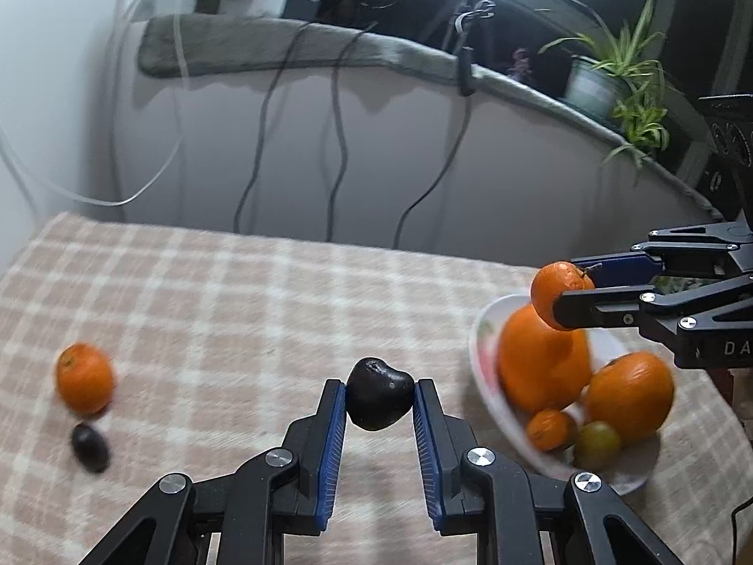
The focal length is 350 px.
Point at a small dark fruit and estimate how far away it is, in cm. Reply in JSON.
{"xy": [379, 394], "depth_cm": 11.5}
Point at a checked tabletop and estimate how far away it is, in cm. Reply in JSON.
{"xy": [226, 308], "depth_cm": 23.0}
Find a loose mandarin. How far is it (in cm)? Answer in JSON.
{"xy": [84, 385], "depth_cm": 13.3}
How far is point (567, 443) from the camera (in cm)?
18.3
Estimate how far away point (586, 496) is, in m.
0.061
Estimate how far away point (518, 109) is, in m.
0.425
